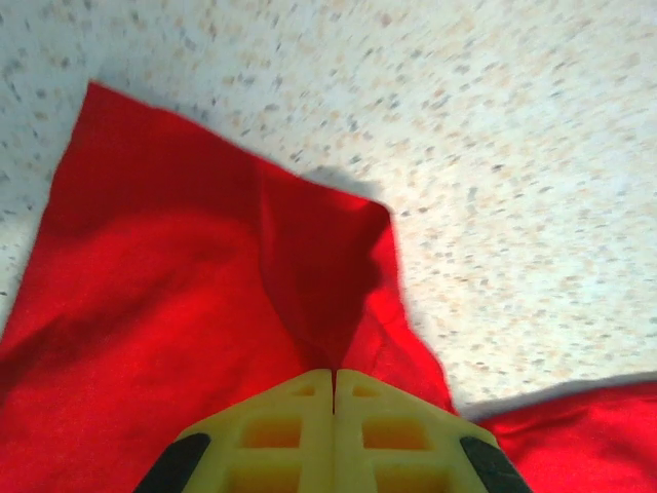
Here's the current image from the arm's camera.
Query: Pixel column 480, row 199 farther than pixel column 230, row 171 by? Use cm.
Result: 3.6 cm
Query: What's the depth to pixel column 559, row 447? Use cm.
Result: 19.4 cm
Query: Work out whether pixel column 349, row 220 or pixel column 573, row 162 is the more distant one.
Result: pixel column 573, row 162
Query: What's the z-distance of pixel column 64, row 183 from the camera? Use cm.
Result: 12.7 cm
